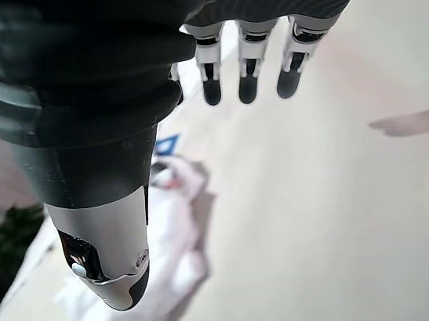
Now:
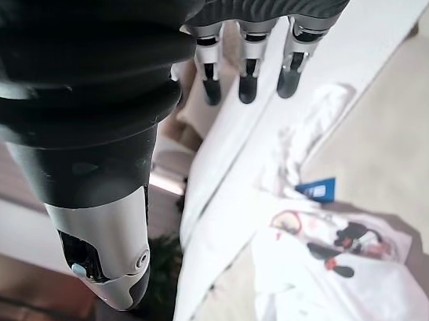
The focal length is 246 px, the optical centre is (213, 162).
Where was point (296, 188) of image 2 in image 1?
hidden
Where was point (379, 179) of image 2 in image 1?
[203, 134]
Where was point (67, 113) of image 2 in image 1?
on the gripper
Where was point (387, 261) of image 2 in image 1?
[169, 192]
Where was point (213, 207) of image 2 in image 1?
hidden
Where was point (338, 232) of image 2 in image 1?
hidden
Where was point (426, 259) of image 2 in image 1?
[209, 197]
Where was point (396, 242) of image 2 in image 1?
[190, 181]
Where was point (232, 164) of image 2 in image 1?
hidden
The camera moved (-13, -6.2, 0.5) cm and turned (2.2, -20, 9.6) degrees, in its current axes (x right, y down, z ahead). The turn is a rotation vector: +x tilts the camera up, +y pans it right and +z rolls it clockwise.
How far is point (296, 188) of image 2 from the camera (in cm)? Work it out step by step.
Match in image 1: hidden, so can't triangulate
Estimated depth ≈ 51.7 cm
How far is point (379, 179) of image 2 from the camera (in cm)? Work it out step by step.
Match in image 1: (203, 134)
Lens distortion: small
Corrected for the turn = (203, 134) rotated by (-2.2, 20, -9.6) degrees = (287, 137)
Shift in x = 287 - 379 = -92 px
Pixels from centre = 287 - 213 = 74 px
Depth = (focal length * move right - pixels from centre * move ahead) / shift = (246 * (-13) - 74 * 0.5) / (-92) = (-3198 - 37) / (-92) = -3235 / (-92) = 35.2 cm
